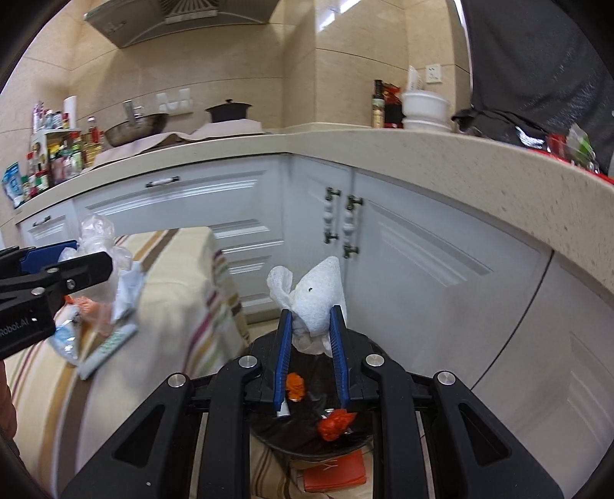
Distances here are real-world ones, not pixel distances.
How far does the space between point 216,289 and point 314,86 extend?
2.563ft

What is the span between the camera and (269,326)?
1.008 metres

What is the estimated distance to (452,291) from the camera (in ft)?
0.767

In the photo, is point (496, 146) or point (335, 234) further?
point (335, 234)

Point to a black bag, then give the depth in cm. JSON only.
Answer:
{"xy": [307, 434], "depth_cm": 32.0}

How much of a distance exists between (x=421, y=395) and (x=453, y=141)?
7.85 inches

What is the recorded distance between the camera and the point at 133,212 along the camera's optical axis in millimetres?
603

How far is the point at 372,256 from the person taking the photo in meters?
0.388

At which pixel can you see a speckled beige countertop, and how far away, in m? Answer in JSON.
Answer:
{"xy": [422, 154], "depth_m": 0.203}

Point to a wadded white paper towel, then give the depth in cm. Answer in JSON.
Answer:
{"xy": [315, 299], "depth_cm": 11.8}

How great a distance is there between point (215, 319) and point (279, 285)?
222 millimetres

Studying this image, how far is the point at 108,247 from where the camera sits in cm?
11.5

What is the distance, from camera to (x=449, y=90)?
0.596 m

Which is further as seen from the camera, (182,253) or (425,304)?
(182,253)

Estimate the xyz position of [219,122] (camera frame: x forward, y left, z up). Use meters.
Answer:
(0.795, 0.372, 0.555)

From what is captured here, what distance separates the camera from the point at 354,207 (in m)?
0.382

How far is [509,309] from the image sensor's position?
159mm

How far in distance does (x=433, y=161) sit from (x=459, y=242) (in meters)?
0.088

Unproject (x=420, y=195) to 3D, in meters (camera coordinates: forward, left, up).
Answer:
(0.254, -0.132, 0.075)

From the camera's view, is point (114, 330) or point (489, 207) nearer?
point (489, 207)
